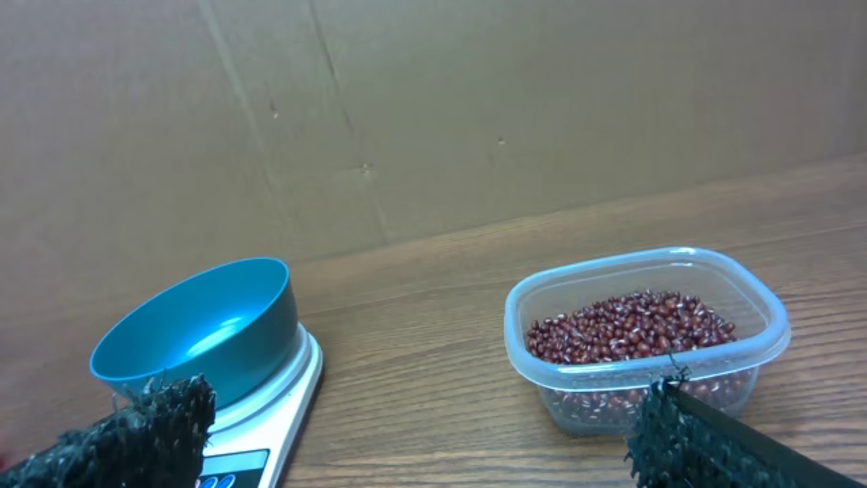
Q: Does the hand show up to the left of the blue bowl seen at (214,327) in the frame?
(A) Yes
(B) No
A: B
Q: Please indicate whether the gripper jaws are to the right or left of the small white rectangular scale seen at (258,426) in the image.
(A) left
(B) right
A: B
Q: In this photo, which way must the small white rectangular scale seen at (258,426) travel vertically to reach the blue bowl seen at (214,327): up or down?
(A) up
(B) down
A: A
